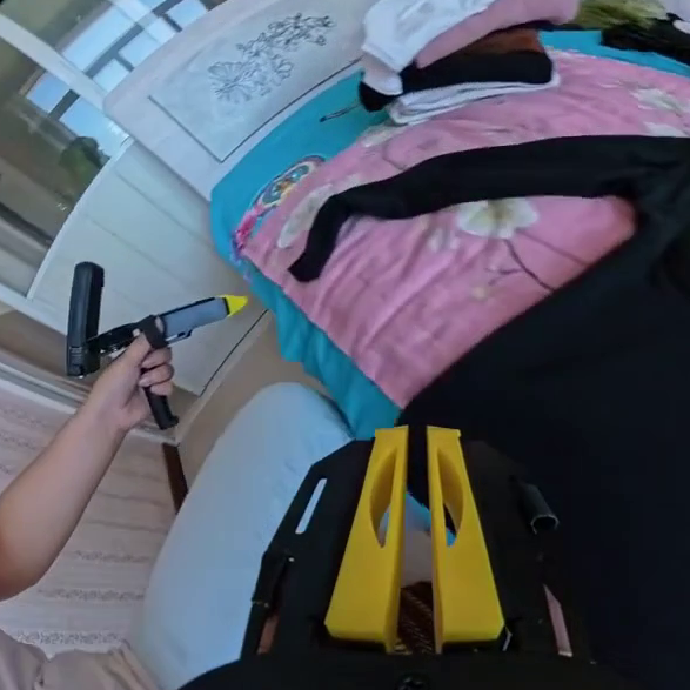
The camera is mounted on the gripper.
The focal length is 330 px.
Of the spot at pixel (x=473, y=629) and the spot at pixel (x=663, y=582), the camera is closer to the spot at pixel (x=473, y=629).
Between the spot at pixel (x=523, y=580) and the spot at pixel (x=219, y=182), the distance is 108 cm.
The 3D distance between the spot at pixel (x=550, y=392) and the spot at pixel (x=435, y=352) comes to 10 cm.
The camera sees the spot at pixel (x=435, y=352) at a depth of 26 cm.
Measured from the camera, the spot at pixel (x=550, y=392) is 19 cm away.
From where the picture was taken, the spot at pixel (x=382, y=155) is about 46 cm away.
